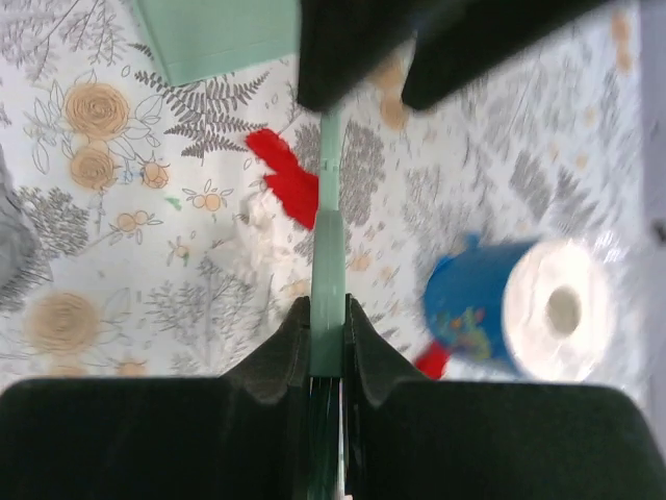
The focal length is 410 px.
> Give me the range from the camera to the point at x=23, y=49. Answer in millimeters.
approximately 268 millimeters
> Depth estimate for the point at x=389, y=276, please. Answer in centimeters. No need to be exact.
approximately 36 centimeters
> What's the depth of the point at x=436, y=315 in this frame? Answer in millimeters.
approximately 349 millimeters
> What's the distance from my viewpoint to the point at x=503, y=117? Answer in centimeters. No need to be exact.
approximately 42 centimeters
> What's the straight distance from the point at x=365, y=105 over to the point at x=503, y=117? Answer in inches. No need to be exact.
approximately 6 inches
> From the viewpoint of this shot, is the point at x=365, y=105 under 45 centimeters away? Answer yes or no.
yes
